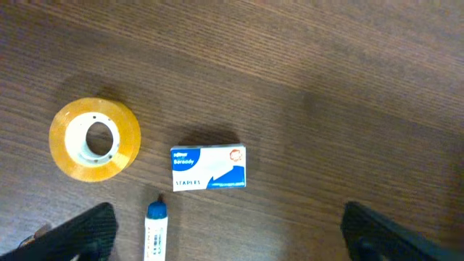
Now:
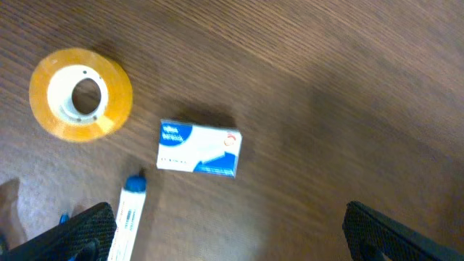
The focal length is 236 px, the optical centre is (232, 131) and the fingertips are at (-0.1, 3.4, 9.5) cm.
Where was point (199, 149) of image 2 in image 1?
[209, 167]
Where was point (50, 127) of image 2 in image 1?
[72, 172]
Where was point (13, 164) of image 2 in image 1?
[43, 211]
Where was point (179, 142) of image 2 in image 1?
[190, 165]
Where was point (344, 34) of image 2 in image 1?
[322, 37]
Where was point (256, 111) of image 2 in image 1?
[254, 122]
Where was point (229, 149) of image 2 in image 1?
[236, 163]
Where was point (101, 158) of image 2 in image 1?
[121, 191]
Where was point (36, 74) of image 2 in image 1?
[53, 127]
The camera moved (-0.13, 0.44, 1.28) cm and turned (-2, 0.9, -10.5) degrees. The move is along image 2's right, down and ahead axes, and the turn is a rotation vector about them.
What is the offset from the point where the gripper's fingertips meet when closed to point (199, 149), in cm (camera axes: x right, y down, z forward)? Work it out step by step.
In image 1: (209, 167)
Lens distortion: small
With the camera's turn undone = (209, 167) rotated by (2, -0.9, 10.5) degrees = (200, 154)
Disparity in y = 154 - 149 = 5 px, too small to triangulate
Estimated depth: about 15.3 cm
Right of the camera = (x - centre x) * depth / focal length = (199 - 232) * 15.3 / 236 = -2.1 cm
Down from the camera = (y - centre y) * depth / focal length = (149 - 131) * 15.3 / 236 = 1.2 cm
From the fingertips = (right, down, depth) - fingertips = (-2.1, 1.2, 15.3) - (-0.1, 3.4, 9.5) = (-2.0, -2.2, 5.8) cm
Between the fingers? no
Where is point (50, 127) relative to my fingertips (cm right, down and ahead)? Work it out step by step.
In image 1: (72, 172)
Lens distortion: small
With the camera's turn undone = (72, 172) rotated by (2, -0.9, 10.5) degrees = (63, 134)
Disparity in x = 63 - 50 = 13 px
Pixels from centre = 63 - 232 = -169 px
Depth = (focal length * move right - pixels from centre * move ahead) / disparity = (236 * (-0.13) - (-169) * 1.28) / 13 = (-30.68 - (-216.32)) / 13 = 185.64 / 13 = 14.3 cm
Right of the camera: about -11.2 cm
Down from the camera: about -0.3 cm
From the fingertips = (right, down, depth) - fingertips = (-11.2, -0.3, 14.3) - (-0.1, 3.4, 9.5) = (-11.1, -3.7, 4.8) cm
Between the fingers? no
